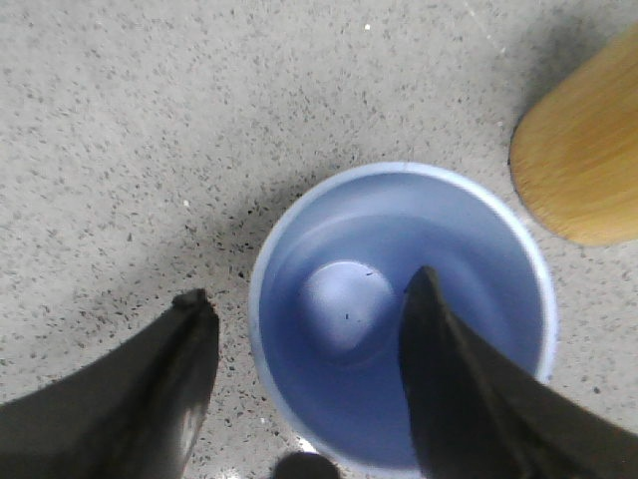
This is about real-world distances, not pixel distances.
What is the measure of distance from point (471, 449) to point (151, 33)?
23.5 centimetres

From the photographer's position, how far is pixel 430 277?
112 millimetres

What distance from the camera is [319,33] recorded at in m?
0.252

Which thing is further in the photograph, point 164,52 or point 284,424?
point 164,52

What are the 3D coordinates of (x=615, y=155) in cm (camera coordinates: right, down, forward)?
(10.7, -2.2, 17.8)

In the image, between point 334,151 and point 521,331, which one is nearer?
point 521,331

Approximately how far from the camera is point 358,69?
25.0cm

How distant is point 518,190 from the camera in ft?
0.789

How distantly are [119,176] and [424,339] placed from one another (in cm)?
17.5

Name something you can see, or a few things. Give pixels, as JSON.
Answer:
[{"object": "blue cup", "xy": [396, 306]}]

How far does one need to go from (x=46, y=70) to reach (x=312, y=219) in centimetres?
17.4

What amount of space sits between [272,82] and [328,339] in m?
0.128

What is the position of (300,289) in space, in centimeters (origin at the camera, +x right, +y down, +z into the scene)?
(-0.9, 3.3, 22.2)

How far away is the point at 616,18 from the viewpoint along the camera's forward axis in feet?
0.877

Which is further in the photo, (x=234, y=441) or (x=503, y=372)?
(x=234, y=441)

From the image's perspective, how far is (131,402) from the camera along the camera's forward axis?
2.84 inches

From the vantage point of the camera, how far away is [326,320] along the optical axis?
221mm

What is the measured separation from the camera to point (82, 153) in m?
0.230
